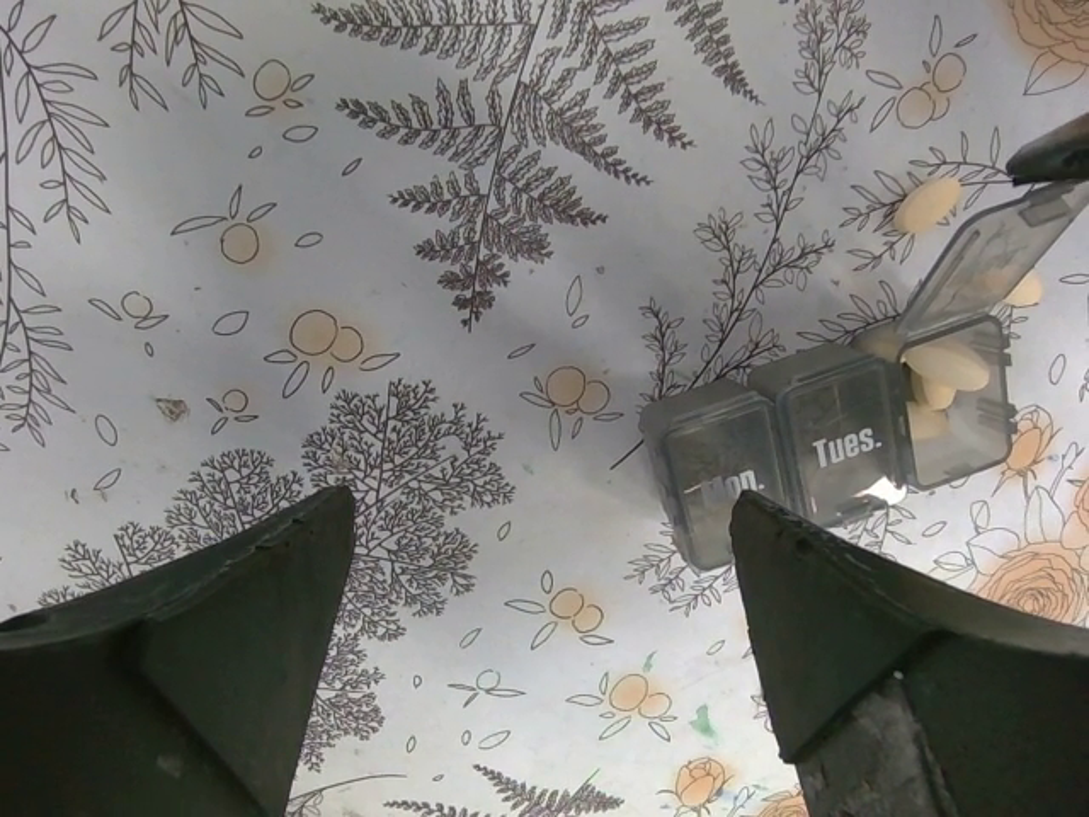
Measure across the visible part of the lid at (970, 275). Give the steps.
Physical size ≈ 4.1 cm
Endpoints: (919, 332), (1055, 182)
Size in the image = √((1055 − 919)² + (332 − 182)²) = 202 px
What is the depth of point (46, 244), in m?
0.138
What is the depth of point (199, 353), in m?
0.149
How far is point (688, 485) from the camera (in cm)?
15.0
